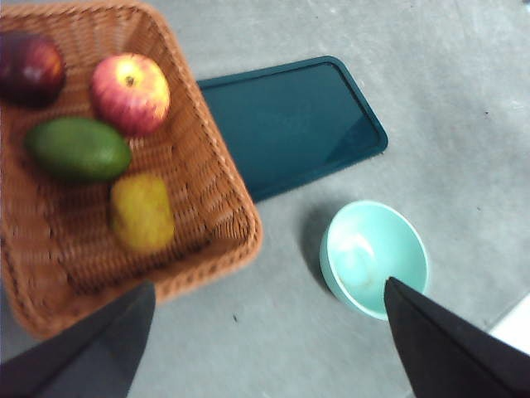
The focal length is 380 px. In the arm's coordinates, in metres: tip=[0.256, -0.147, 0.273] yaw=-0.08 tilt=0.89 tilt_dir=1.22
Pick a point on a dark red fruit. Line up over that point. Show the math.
Dark red fruit: at (29, 67)
Going straight down, the gripper lands at: (187, 361)
Gap right in the image ≈ -0.163 m
Gap up in the image ≈ 0.221 m
Image right, in the arm's axes = (cos(yaw), sin(yaw)) = (cos(-0.08), sin(-0.08)) = (0.997, -0.080)
Image up, in the arm's axes = (-sin(yaw), cos(yaw)) = (0.080, 0.997)
Move = gap right * image right + gap up * image up = -0.163 * (0.997, -0.080) + 0.221 * (0.080, 0.997) = (-0.145, 0.233) m
Goal = tip + move = (0.256, -0.147) + (-0.145, 0.233) = (0.111, 0.086) m
Length of the move = sqrt((-0.145)^2 + 0.233^2) = 0.274 m
Lined up before moving (within 0.02 m)? 0.274 >= 0.02, so no
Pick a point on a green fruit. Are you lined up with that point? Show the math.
Green fruit: at (77, 150)
Going straight down, the gripper lands at: (187, 361)
Gap right in the image ≈ -0.113 m
Gap up in the image ≈ 0.153 m
Image right, in the arm's axes = (cos(yaw), sin(yaw)) = (cos(-0.08), sin(-0.08)) = (0.997, -0.080)
Image up, in the arm's axes = (-sin(yaw), cos(yaw)) = (0.080, 0.997)
Move = gap right * image right + gap up * image up = -0.113 * (0.997, -0.080) + 0.153 * (0.080, 0.997) = (-0.100, 0.162) m
Goal = tip + move = (0.256, -0.147) + (-0.100, 0.162) = (0.156, 0.015) m
Length of the move = sqrt((-0.100)^2 + 0.162^2) = 0.190 m
Lined up (within 0.02 m)? 0.190 >= 0.02, so no
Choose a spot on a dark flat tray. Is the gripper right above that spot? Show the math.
Dark flat tray: at (290, 120)
Going straight down, the gripper lands at: (187, 361)
Gap right in the image ≈ 0.101 m
Gap up in the image ≈ 0.283 m
Image right, in the arm's axes = (cos(yaw), sin(yaw)) = (cos(-0.08), sin(-0.08)) = (0.997, -0.080)
Image up, in the arm's axes = (-sin(yaw), cos(yaw)) = (0.080, 0.997)
Move = gap right * image right + gap up * image up = 0.101 * (0.997, -0.080) + 0.283 * (0.080, 0.997) = (0.123, 0.274) m
Goal = tip + move = (0.256, -0.147) + (0.123, 0.274) = (0.379, 0.127) m
Length of the move = sqrt(0.123^2 + 0.274^2) = 0.300 m
Lined up (within 0.02 m)? 0.300 >= 0.02, so no
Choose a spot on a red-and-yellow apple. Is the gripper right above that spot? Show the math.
Red-and-yellow apple: at (130, 93)
Going straight down, the gripper lands at: (187, 361)
Gap right in the image ≈ -0.080 m
Gap up in the image ≈ 0.210 m
Image right, in the arm's axes = (cos(yaw), sin(yaw)) = (cos(-0.08), sin(-0.08)) = (0.997, -0.080)
Image up, in the arm's axes = (-sin(yaw), cos(yaw)) = (0.080, 0.997)
Move = gap right * image right + gap up * image up = -0.080 * (0.997, -0.080) + 0.210 * (0.080, 0.997) = (-0.063, 0.216) m
Goal = tip + move = (0.256, -0.147) + (-0.063, 0.216) = (0.193, 0.069) m
Length of the move = sqrt((-0.063)^2 + 0.216^2) = 0.225 m
Lined up (within 0.02 m)? 0.225 >= 0.02, so no
